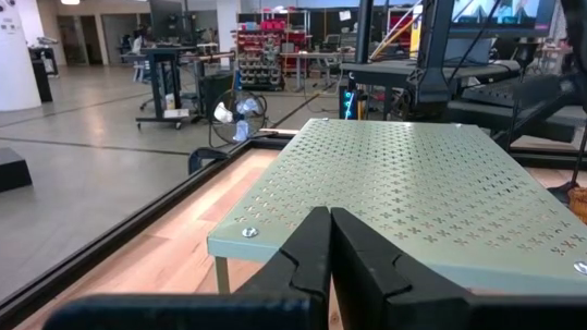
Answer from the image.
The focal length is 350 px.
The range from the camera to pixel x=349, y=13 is 3.94 metres.
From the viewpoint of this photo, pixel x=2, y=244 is 1.78 metres away.
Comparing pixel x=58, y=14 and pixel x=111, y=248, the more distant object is pixel x=58, y=14.
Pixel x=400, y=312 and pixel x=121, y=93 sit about 4.78 metres from each other.
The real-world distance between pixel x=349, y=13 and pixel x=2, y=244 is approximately 3.67 metres.
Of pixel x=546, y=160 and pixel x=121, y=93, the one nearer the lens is pixel x=546, y=160.
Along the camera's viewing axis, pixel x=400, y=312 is 0.05 metres out.
